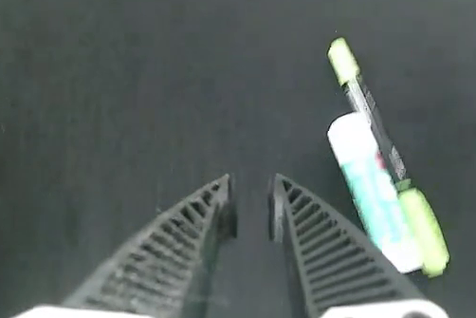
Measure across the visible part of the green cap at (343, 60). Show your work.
True size ≈ 1.3 cm
Edge pixels: (332, 65), (353, 56)
Apparent size = √((353 − 332)² + (65 − 56)²) = 23 px
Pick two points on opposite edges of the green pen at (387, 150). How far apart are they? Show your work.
True size ≈ 14.1 cm
Edge pixels: (337, 39), (442, 272)
Apparent size = √((442 − 337)² + (272 − 39)²) = 256 px
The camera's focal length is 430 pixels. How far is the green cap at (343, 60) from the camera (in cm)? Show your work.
Distance = focal length × true size ÷ apparent size = 430 × 1.3 ÷ 23 = 24.3 cm
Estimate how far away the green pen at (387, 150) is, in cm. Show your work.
Distance = focal length × true size ÷ apparent size = 430 × 14.1 ÷ 256 = 23.7 cm
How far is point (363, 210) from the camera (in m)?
0.220
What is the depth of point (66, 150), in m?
0.223
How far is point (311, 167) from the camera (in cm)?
23.3
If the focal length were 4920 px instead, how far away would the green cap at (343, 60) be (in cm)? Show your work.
Distance = focal length × true size ÷ apparent size = 4920 × 1.3 ÷ 23 = 278.1 cm
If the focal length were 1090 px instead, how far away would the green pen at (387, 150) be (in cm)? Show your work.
Distance = focal length × true size ÷ apparent size = 1090 × 14.1 ÷ 256 = 60.0 cm
